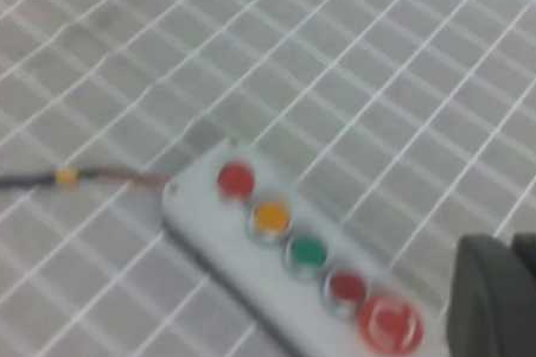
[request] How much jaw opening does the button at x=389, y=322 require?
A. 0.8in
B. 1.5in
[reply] B. 1.5in
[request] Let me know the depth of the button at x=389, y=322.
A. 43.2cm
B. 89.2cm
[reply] A. 43.2cm
